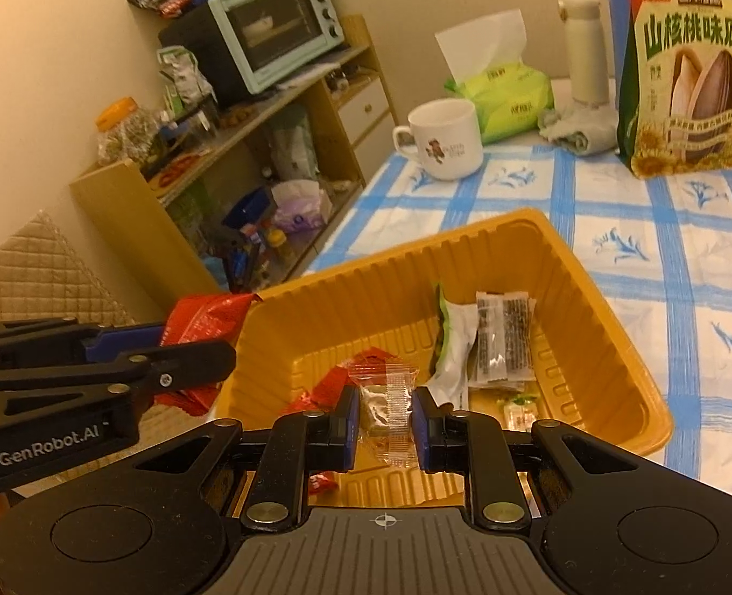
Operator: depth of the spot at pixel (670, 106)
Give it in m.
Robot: 0.301 m
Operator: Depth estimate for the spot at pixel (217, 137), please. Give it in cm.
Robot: 79.8 cm
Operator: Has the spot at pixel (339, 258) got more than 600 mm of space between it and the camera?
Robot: no
